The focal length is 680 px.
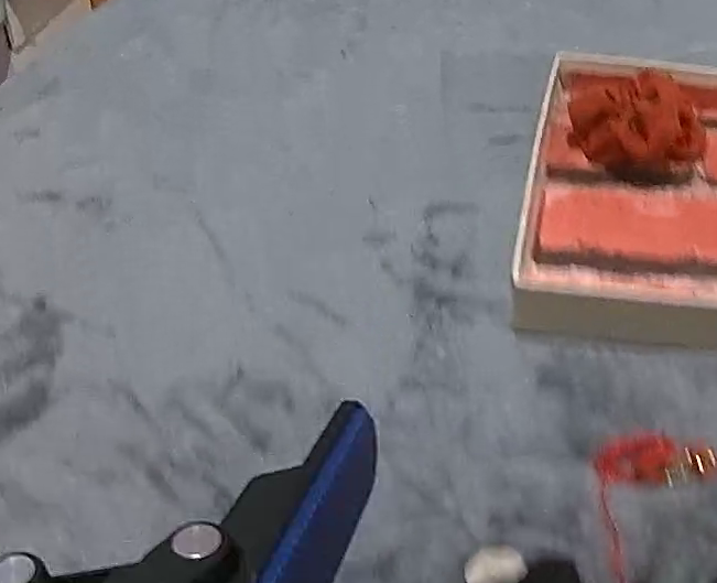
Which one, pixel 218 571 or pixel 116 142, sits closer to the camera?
pixel 218 571

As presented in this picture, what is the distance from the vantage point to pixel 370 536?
0.803 feet

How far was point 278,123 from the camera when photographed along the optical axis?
0.47m

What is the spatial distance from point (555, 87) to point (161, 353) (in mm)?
292

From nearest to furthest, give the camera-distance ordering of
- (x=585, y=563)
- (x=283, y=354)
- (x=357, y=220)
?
1. (x=585, y=563)
2. (x=283, y=354)
3. (x=357, y=220)

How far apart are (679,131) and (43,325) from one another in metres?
0.37

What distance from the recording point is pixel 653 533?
223 mm

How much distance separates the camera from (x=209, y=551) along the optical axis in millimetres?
83

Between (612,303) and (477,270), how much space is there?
84 mm

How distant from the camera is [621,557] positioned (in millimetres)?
220

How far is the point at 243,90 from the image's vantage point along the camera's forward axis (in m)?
0.52

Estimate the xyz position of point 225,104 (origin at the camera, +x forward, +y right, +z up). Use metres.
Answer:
(0.502, -0.107, 0.138)

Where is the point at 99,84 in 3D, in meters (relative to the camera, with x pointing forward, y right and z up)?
(0.564, -0.243, 0.174)

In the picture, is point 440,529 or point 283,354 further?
point 283,354

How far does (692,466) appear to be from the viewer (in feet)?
0.78

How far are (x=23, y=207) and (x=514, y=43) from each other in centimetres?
40.9

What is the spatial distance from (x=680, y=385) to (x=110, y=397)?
0.26 metres

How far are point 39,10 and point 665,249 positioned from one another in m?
1.67

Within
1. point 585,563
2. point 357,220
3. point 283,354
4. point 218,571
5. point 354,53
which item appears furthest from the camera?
point 354,53

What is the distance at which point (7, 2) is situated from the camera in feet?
4.45

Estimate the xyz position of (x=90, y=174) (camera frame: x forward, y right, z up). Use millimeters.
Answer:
(453, -195, 75)

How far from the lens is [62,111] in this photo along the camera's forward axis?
0.53 meters

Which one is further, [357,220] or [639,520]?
[357,220]
